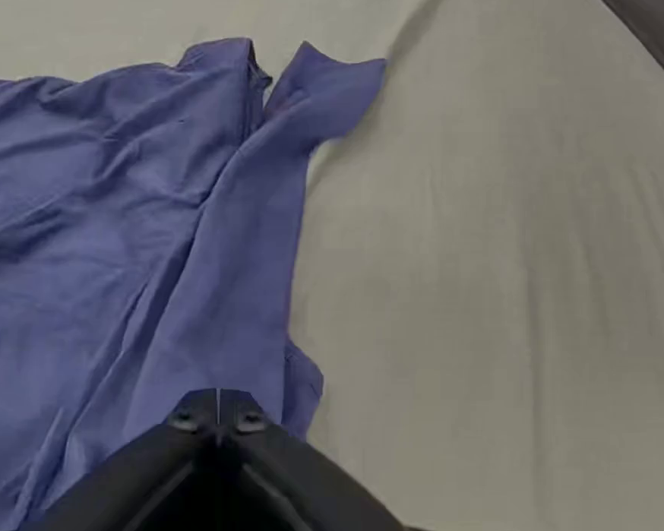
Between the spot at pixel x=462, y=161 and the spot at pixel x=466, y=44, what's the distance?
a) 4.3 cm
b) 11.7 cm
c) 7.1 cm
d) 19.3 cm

d

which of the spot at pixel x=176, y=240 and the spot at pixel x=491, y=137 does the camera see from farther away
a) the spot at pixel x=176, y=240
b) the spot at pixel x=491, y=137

b

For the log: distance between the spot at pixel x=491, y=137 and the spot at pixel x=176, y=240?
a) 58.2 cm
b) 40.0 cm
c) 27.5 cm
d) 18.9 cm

c

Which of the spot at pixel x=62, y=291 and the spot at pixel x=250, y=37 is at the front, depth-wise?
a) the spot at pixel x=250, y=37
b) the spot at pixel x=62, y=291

b

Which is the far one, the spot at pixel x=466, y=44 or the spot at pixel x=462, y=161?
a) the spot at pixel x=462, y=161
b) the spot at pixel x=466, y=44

b

